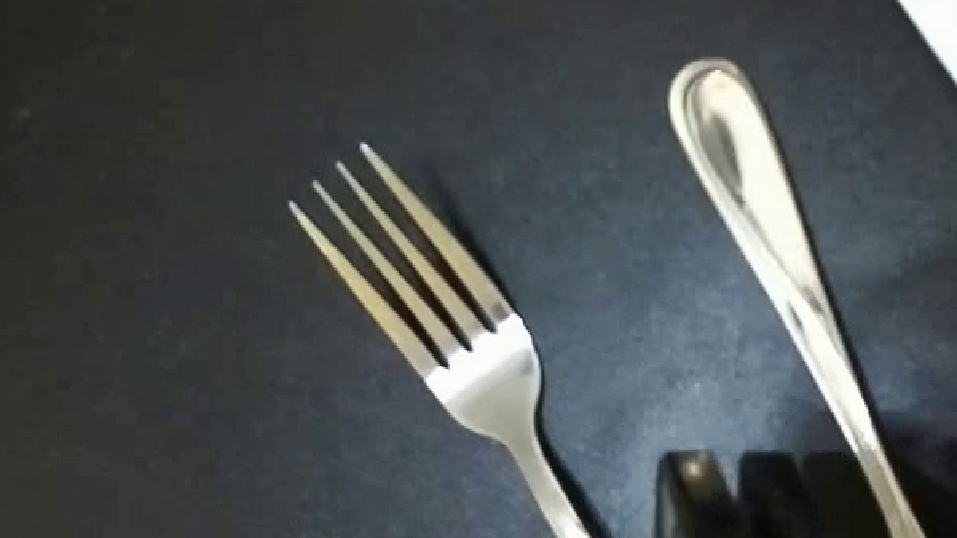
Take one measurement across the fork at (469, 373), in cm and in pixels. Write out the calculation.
Real size ≈ 2.4 cm
Opposite edges: (437, 400), (525, 329)
Size in the image = √((525 - 437)² + (400 - 329)²) = 113 px
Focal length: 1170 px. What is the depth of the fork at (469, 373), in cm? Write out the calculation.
Depth = focal length · real size / size in the image = 1170 · 2.4 / 113 = 24.8 cm
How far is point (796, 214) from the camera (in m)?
0.23
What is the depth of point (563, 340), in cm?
24.3
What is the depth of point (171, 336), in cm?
27.6
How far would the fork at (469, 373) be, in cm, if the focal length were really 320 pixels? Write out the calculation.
Depth = focal length · real size / size in the image = 320 · 2.4 / 113 = 6.8 cm
